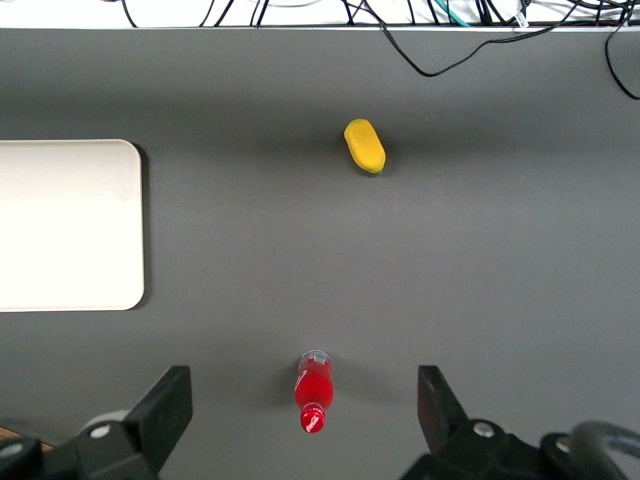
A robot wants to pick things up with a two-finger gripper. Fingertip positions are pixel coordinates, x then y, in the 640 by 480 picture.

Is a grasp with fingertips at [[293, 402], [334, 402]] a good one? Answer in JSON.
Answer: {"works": true}

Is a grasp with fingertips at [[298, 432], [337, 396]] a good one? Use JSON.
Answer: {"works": true}

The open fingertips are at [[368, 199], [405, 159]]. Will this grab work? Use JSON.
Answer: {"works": false, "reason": "misses"}

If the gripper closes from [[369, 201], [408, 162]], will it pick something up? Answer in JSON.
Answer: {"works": false, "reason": "misses"}

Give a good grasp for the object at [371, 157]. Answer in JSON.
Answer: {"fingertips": [[336, 138], [390, 158]]}

